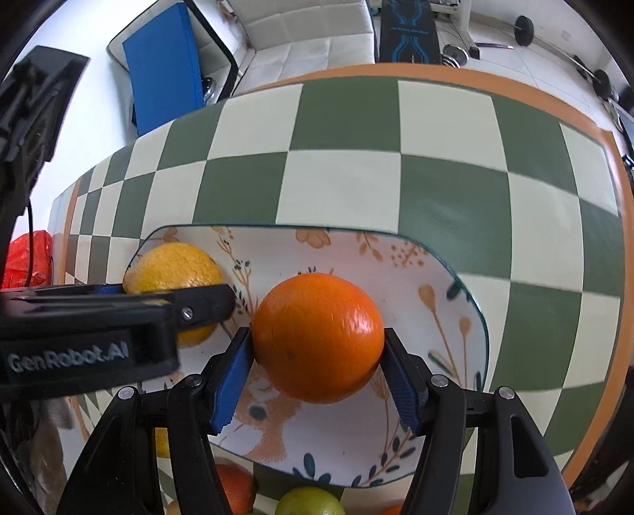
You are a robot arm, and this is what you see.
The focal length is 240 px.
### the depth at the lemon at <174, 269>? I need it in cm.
10.8 cm

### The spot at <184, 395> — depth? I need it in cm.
6.3 cm

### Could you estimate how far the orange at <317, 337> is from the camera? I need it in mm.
89 mm

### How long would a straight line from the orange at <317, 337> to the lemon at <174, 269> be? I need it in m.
0.078 m

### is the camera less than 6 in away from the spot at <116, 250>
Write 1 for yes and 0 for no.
0

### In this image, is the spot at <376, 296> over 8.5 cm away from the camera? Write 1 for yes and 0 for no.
1

